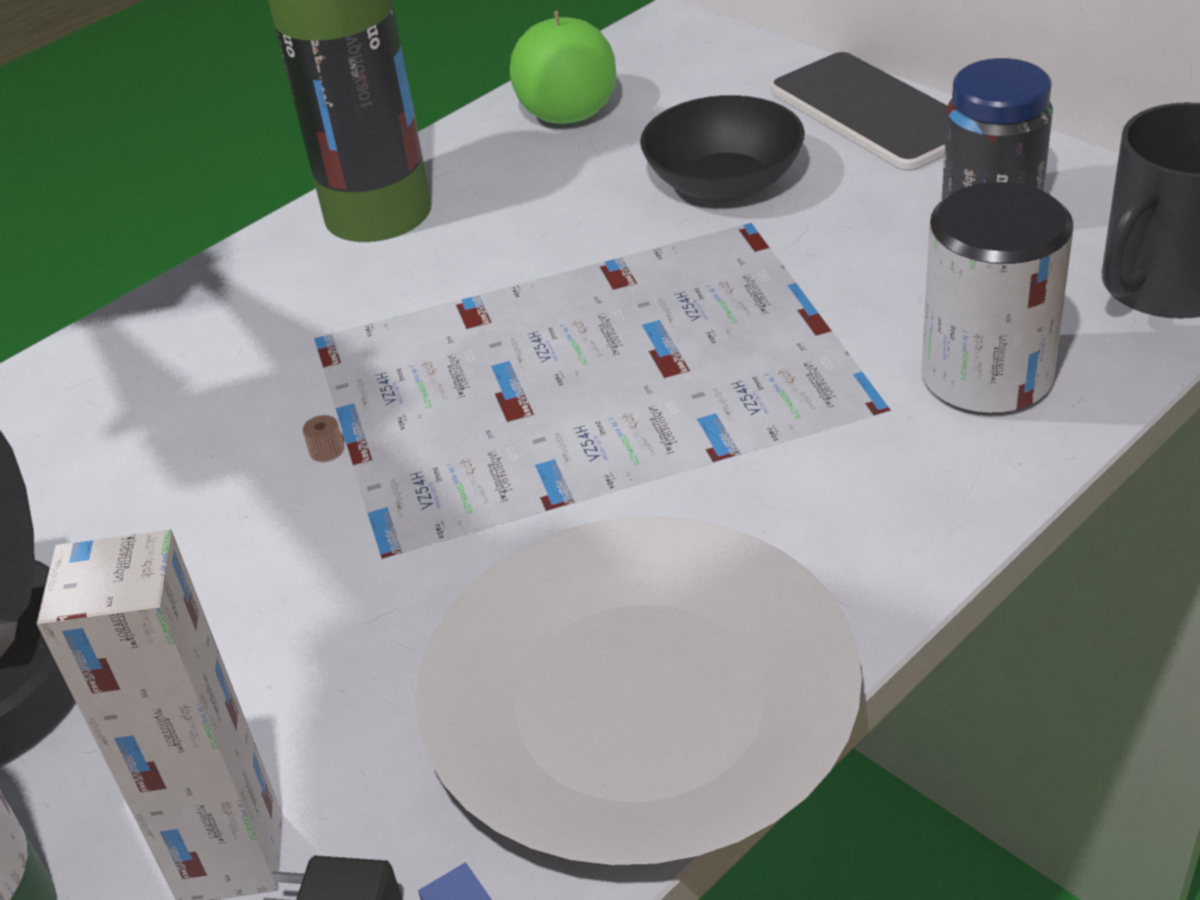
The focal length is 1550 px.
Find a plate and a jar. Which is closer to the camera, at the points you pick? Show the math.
Plate: pixel (638, 690), depth ≈ 73.9 cm
Jar: pixel (997, 125), depth ≈ 94.2 cm
Comparison: 73.9 < 94.2
Closer: plate
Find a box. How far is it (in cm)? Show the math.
Location: (163, 712)
Edge pixels: (97, 744), (234, 691)
Size in the image = sqrt((234 - 97)^2 + (744 - 691)^2) = 147 px
True size ≈ 5.9 cm
Distance = focal length * true size / size in the image = 1550 * 5.9 / 147 = 62.2 cm
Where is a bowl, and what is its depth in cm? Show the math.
Location: (722, 145)
Edge pixels: (641, 148), (800, 148)
Size in the image = 800 - 641 = 159 px
True size ≈ 10.8 cm
Distance = focal length * true size / size in the image = 1550 * 10.8 / 159 = 105.3 cm
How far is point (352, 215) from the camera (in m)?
1.042
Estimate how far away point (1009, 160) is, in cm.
95.2
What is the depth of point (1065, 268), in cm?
81.7
